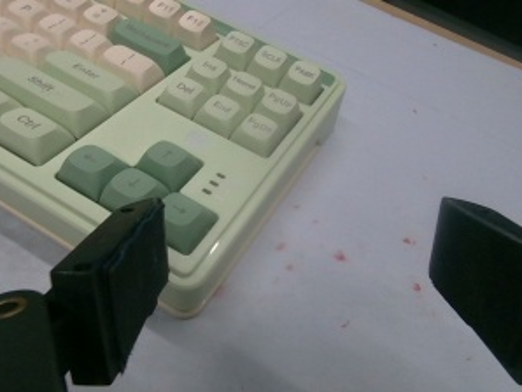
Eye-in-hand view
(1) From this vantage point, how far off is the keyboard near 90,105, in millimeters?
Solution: I'd say 151 millimeters.
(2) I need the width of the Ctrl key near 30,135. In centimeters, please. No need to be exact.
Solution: 2 centimeters wide.
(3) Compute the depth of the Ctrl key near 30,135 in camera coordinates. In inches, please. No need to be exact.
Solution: I'd say 5 inches.
